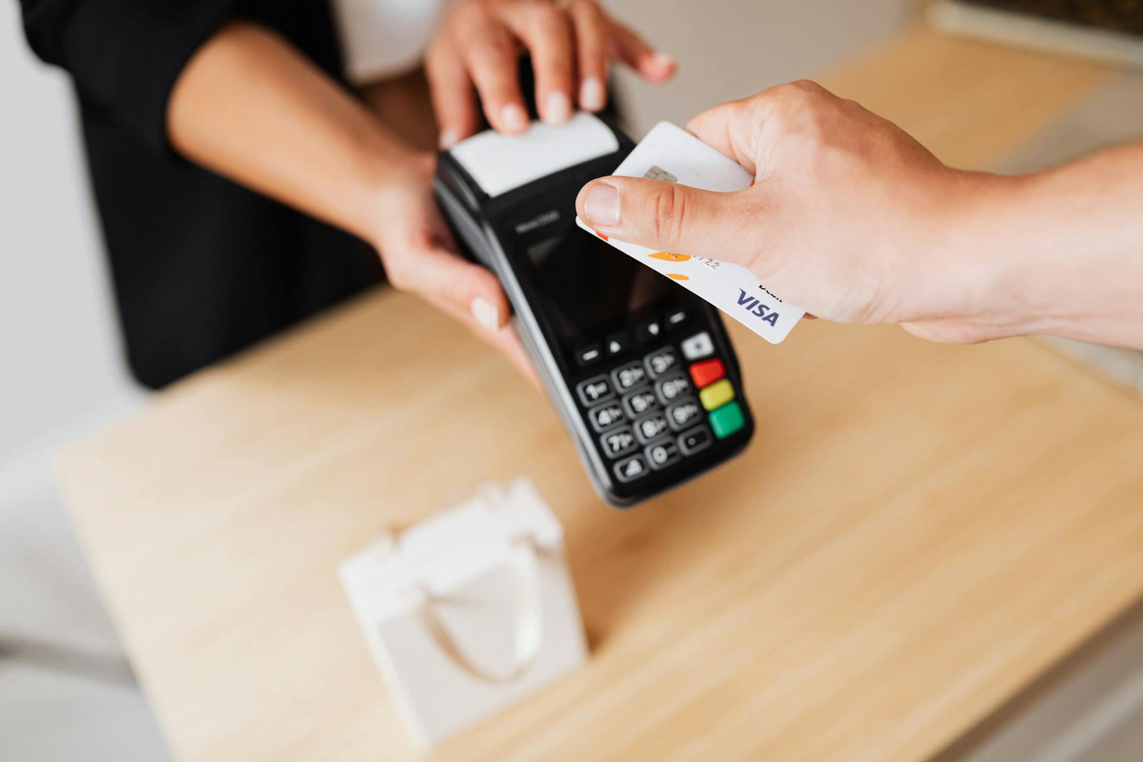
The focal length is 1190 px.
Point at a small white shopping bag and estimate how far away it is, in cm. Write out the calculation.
Pixel: (469, 609)
Opposite edges: (400, 712), (542, 499)
Apparent span = √((542 − 400)² + (712 − 499)²) = 256 px
Actual span ≈ 11.0 cm
Depth = focal length × actual span ÷ apparent span = 1190 × 11.0 ÷ 256 = 51.1 cm
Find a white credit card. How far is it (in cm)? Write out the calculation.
Pixel: (703, 271)
Opposite edges: (648, 134), (770, 342)
Apparent span = √((770 − 648)² + (342 − 134)²) = 241 px
Actual span ≈ 9.0 cm
Depth = focal length × actual span ÷ apparent span = 1190 × 9.0 ÷ 241 = 44.4 cm
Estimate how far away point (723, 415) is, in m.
0.533
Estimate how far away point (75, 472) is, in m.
0.676
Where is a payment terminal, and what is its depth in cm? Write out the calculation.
Pixel: (597, 312)
Opposite edges: (487, 134), (696, 473)
Apparent span = √((696 − 487)² + (473 − 134)²) = 398 px
Actual span ≈ 17.5 cm
Depth = focal length × actual span ÷ apparent span = 1190 × 17.5 ÷ 398 = 52.3 cm
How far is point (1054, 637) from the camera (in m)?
0.532
